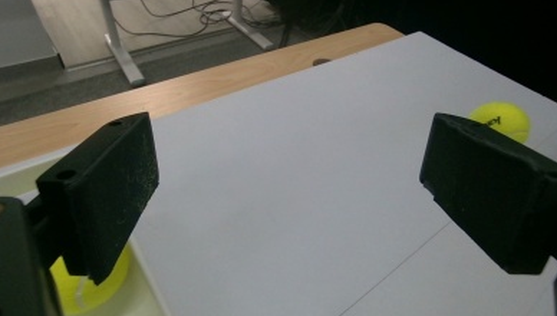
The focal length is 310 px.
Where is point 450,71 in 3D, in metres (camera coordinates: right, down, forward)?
(0.304, -0.154, 0.557)

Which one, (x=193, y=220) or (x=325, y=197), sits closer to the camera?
(x=193, y=220)

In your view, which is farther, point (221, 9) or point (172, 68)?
point (221, 9)

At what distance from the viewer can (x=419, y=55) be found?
584 millimetres

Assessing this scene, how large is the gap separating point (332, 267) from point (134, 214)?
230 millimetres

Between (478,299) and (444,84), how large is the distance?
36.3 centimetres

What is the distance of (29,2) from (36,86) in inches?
14.55

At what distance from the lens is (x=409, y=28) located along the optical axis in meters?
1.442

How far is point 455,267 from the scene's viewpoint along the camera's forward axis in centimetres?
29.6

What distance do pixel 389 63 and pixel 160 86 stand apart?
386 mm

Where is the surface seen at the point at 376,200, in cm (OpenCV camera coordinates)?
(10.5, 4.5, 33.8)

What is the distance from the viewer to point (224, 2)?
231.5cm

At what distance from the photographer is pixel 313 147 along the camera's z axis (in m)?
0.381

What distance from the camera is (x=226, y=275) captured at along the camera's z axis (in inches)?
10.44

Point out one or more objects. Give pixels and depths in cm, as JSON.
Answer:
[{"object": "bin", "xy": [144, 302], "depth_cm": 24.5}]

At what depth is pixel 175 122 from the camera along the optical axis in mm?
387

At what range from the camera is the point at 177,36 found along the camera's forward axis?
190.4cm

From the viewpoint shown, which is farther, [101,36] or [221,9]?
[221,9]
